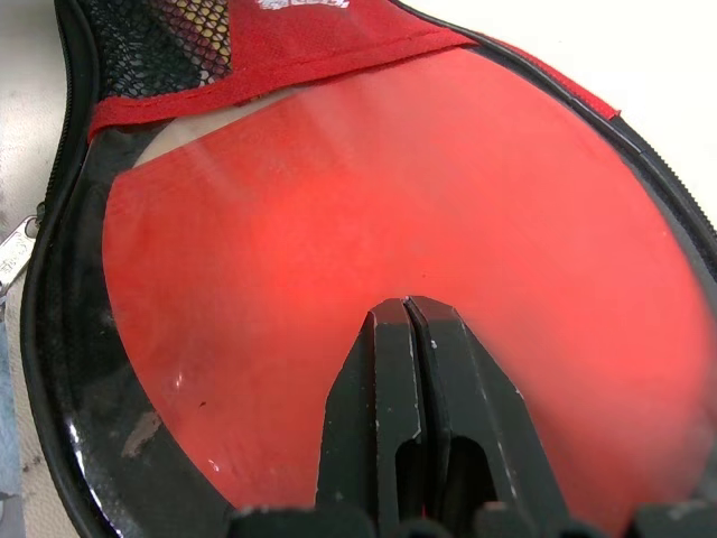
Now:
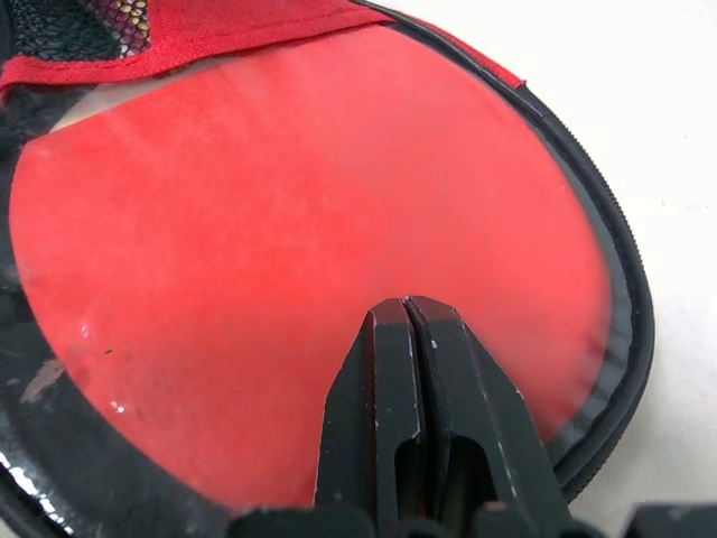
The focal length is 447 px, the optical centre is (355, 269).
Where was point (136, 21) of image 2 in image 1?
[217, 46]
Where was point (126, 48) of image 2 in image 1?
[206, 74]
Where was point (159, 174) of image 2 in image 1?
[232, 199]
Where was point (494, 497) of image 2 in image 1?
on the gripper
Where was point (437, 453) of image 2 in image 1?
on the gripper
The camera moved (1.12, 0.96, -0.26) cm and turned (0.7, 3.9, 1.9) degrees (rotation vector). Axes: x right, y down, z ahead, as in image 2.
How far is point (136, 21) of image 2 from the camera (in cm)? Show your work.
Match in image 1: (217, 46)
Lens distortion: small
Corrected for the turn = (217, 46) rotated by (-0.7, -3.9, -1.9) degrees = (176, 53)
Shift in x = 176 - 136 = 40 px
Pixels from centre = 176 - 355 = -179 px
Depth = (focal length * move right - pixels from centre * move ahead) / shift = (447 * 1.12 - (-179) * (-0.26)) / 40 = (500.64 - 46.54) / 40 = 454.1 / 40 = 11.4 cm
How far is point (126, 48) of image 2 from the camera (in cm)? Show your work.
Match in image 1: (206, 74)
Lens distortion: small
Corrected for the turn = (206, 74) rotated by (-0.7, -3.9, -1.9) degrees = (166, 81)
Shift in x = 166 - 126 = 40 px
Pixels from centre = 166 - 355 = -189 px
Depth = (focal length * move right - pixels from centre * move ahead) / shift = (447 * 1.12 - (-189) * (-0.26)) / 40 = (500.64 - 49.14) / 40 = 451.5 / 40 = 11.3 cm
